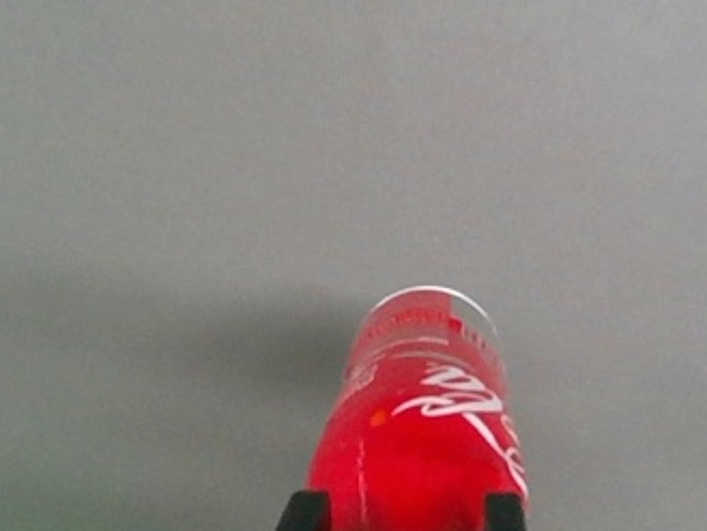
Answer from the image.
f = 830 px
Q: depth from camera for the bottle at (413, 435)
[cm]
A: Approximately 17.2 cm.
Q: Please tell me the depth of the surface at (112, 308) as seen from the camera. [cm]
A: Approximately 46.6 cm.
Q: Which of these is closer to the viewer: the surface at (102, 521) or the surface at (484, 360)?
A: The surface at (484, 360).
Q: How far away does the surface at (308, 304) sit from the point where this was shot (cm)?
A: Approximately 45.2 cm.
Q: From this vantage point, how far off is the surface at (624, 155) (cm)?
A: Approximately 41.4 cm.
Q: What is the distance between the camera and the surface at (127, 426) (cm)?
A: Approximately 48.2 cm.
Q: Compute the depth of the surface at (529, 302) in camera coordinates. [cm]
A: Approximately 43.8 cm.
